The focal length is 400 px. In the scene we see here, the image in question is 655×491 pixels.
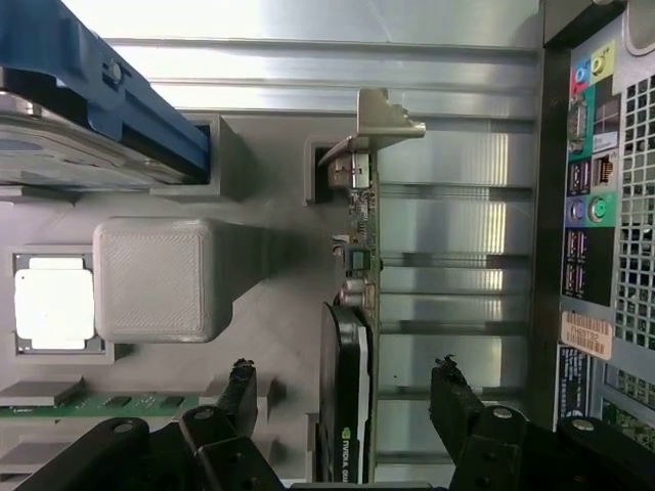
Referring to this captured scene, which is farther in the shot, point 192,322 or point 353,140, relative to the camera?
point 353,140

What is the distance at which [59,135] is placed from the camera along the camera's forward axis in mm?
104

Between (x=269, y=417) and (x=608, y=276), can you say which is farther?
(x=269, y=417)

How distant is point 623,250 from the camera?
0.175m

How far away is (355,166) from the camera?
0.148 m

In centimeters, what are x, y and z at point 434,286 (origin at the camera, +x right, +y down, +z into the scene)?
(6.3, 2.2, 23.6)

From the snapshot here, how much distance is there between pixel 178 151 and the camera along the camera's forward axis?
15.6 cm

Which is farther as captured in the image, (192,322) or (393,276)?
(393,276)

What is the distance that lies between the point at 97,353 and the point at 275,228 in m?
0.118

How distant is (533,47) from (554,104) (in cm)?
4.1

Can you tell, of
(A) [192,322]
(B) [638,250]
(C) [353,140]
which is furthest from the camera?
(B) [638,250]

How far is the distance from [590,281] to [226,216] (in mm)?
191

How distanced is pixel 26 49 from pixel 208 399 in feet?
0.579

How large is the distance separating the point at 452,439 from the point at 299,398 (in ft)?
0.424

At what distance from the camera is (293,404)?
232 millimetres

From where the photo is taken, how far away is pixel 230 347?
23.1 centimetres

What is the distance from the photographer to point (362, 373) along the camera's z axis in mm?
155

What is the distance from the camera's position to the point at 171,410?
20.9 cm

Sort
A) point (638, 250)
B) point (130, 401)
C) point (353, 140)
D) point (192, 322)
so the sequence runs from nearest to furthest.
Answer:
point (192, 322)
point (353, 140)
point (638, 250)
point (130, 401)

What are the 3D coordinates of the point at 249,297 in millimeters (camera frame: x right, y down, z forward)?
(-44, 27, 230)

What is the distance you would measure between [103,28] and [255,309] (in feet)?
0.604

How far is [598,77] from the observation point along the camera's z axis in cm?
19.3

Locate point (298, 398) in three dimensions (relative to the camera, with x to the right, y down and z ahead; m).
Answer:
(-0.016, 0.086, 0.232)
